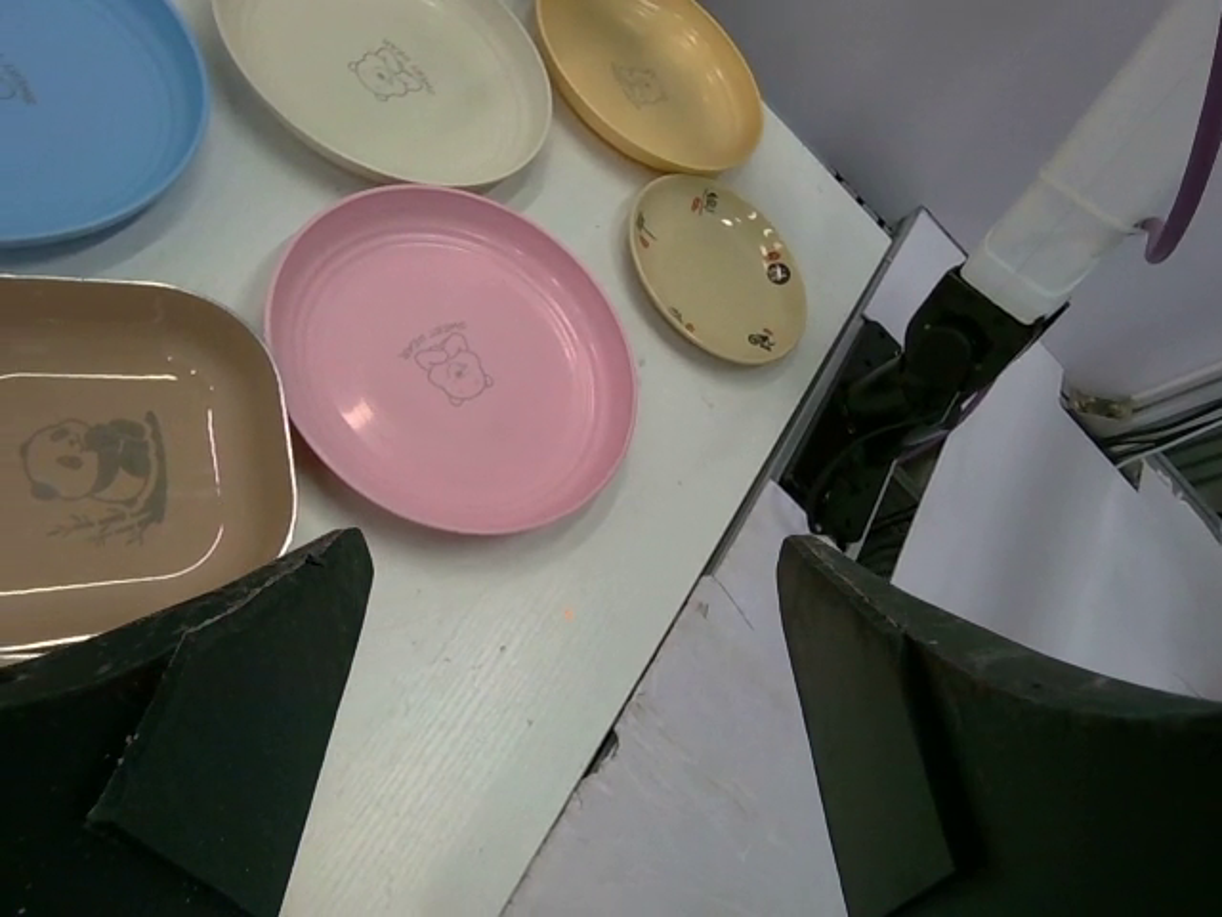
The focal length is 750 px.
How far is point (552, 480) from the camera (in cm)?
41.1
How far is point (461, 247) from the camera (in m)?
0.436
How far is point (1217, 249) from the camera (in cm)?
62.1
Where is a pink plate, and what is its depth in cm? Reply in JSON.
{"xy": [455, 383], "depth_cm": 40.4}
